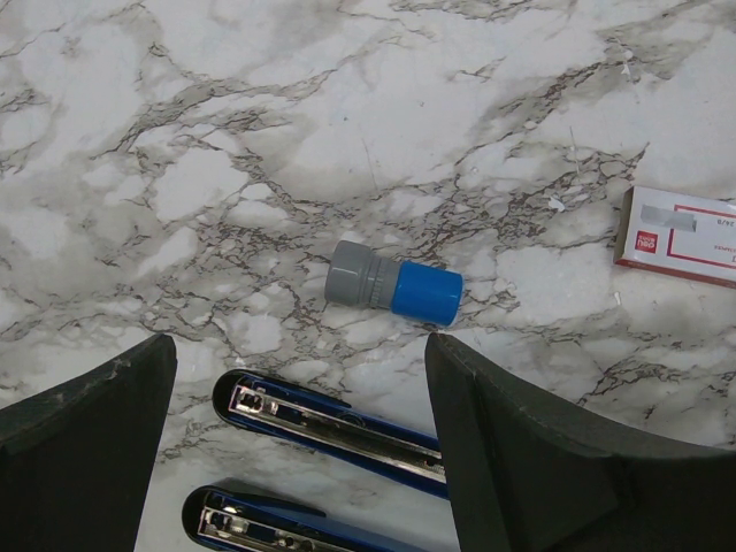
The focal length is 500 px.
Prompt: Depth of the spot at pixel (54, 123) minus depth of the spot at pixel (269, 377)?
Response: Approximately 0.052 m.

Prompt: Could you estimate how far the spot at pixel (5, 384) is from the camera?
Response: Approximately 0.270 m.

Prompt: Is it the spot at pixel (335, 101) or the spot at pixel (575, 431) that's farther from the camera?
Response: The spot at pixel (335, 101).

Prompt: What's the z-distance of the spot at pixel (400, 381) from the camera?
Response: Approximately 0.260 m.

